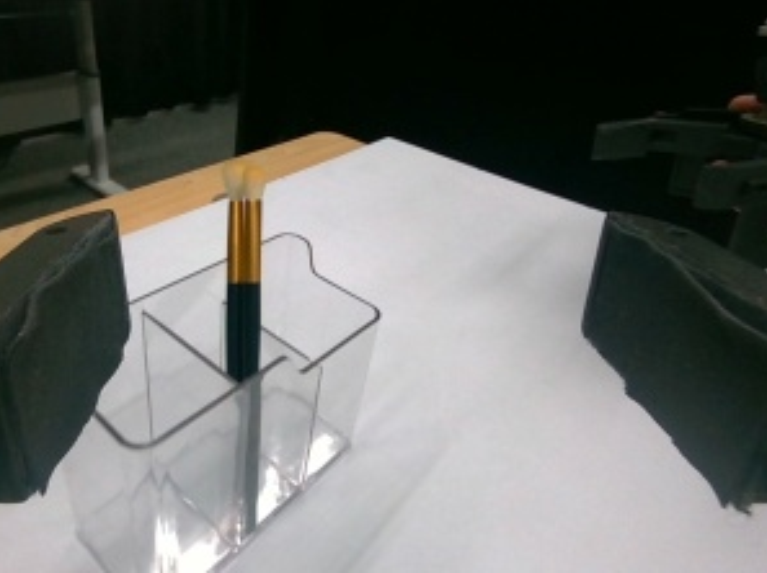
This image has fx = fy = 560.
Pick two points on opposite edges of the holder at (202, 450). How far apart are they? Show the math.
Real size ≈ 14.6 cm
Edge pixels: (78, 525), (336, 287)
Size in the image = sqrt((336 - 78)^2 + (525 - 287)^2) = 351 px
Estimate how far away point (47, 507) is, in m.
0.248
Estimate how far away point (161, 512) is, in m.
0.180
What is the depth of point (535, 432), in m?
0.316
